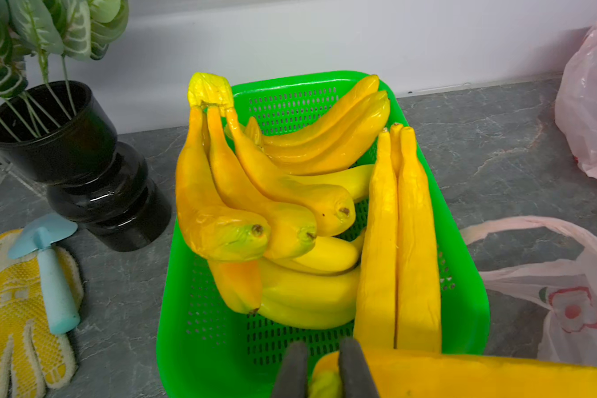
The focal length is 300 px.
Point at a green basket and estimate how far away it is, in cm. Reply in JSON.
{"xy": [220, 350], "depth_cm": 28.8}
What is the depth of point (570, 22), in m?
0.529
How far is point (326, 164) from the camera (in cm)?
38.8
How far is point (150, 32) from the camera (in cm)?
45.2
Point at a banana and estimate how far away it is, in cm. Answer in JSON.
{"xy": [291, 220], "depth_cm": 16.5}
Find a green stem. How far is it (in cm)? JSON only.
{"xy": [1, 120], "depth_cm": 28.0}
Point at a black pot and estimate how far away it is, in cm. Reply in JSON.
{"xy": [93, 172], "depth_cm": 31.0}
